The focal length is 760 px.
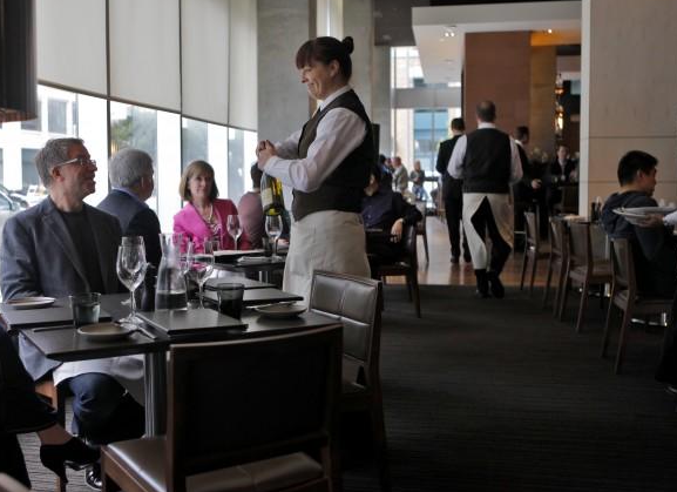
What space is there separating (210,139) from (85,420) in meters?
6.15

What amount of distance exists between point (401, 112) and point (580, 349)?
2460cm

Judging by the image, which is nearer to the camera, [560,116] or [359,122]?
[359,122]

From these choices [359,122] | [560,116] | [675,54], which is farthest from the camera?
[560,116]

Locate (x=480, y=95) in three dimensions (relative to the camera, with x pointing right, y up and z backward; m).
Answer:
(2.51, 2.66, -13.37)

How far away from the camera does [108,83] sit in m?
5.53

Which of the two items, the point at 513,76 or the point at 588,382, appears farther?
the point at 513,76

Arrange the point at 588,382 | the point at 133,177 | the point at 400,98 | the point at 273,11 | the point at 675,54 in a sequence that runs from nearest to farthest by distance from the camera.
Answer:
the point at 133,177 → the point at 588,382 → the point at 675,54 → the point at 273,11 → the point at 400,98

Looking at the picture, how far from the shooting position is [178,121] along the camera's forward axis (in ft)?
23.5

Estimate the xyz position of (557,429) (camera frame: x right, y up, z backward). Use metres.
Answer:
(1.04, -0.87, -3.58)

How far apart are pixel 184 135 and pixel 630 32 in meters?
4.54

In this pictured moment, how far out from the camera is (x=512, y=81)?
13202mm

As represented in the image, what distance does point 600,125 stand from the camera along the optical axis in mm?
7614

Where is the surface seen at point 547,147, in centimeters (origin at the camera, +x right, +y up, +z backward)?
(392, 185, -1420)

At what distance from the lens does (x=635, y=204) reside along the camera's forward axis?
5464 millimetres

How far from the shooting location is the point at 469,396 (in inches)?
163

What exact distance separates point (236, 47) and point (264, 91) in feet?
2.07

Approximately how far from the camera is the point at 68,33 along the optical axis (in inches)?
195

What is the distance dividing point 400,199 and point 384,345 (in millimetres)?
1909

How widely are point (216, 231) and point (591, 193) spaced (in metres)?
4.59

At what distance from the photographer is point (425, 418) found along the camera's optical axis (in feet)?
12.3

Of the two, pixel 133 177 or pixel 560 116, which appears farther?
pixel 560 116

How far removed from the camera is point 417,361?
493 cm
